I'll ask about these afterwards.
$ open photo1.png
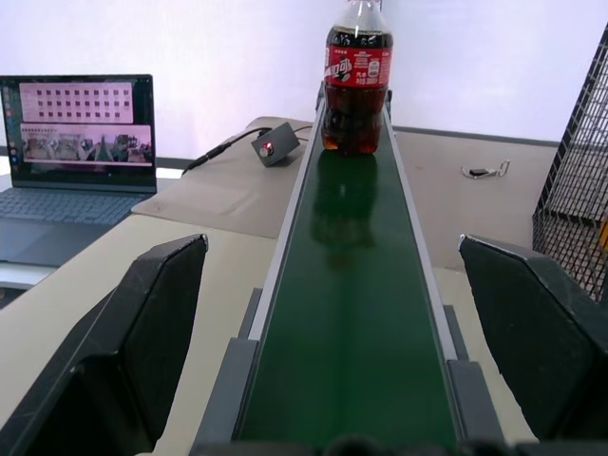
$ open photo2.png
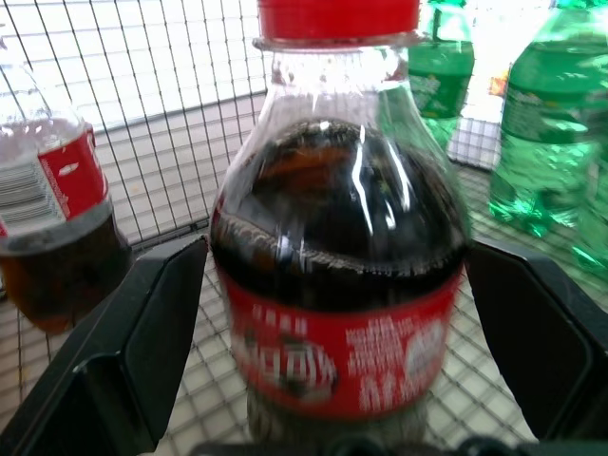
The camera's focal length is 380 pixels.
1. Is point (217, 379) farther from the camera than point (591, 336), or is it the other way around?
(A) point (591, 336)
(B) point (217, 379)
(B)
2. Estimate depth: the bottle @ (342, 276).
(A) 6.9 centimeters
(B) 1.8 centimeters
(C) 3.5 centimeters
(A)
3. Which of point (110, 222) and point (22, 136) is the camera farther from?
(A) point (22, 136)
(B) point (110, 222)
(B)
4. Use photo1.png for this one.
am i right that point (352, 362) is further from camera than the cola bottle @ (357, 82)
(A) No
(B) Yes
(A)
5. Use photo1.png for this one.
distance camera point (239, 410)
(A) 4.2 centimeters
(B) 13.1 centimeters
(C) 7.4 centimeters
(B)
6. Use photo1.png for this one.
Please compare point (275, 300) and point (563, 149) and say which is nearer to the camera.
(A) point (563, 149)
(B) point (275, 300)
(B)
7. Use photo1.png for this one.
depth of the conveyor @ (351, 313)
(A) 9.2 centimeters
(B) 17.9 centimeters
(B)
